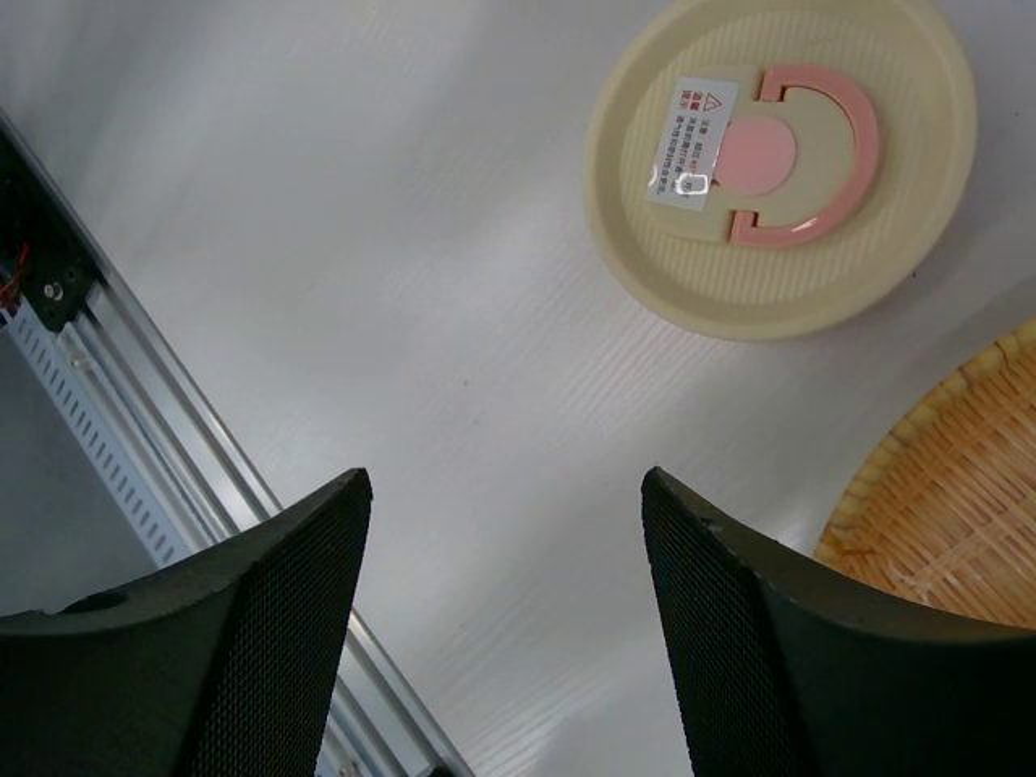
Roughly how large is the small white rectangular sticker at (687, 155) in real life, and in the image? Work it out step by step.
True size ≈ 3.9 cm
Endpoints: (673, 204), (710, 79)
Size in pixels = sqrt((710 - 673)^2 + (204 - 79)^2) = 130 px
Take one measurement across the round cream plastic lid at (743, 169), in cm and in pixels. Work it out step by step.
True size ≈ 11.1 cm
Endpoints: (586, 169), (970, 169)
Size in pixels = 970 - 586 = 384 px
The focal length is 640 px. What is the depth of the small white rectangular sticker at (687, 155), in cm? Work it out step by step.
Distance = focal length * true size / size in pixels = 640 * 3.9 / 130 = 19.2 cm
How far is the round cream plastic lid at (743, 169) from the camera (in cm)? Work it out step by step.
Distance = focal length * true size / size in pixels = 640 * 11.1 / 384 = 18.5 cm
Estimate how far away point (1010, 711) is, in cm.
4.4
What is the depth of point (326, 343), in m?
0.37
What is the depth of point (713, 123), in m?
0.20
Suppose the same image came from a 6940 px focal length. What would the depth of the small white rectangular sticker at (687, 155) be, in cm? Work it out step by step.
Distance = focal length * true size / size in pixels = 6940 * 3.9 / 130 = 208.2 cm
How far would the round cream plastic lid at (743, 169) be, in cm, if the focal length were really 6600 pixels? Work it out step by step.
Distance = focal length * true size / size in pixels = 6600 * 11.1 / 384 = 190.8 cm
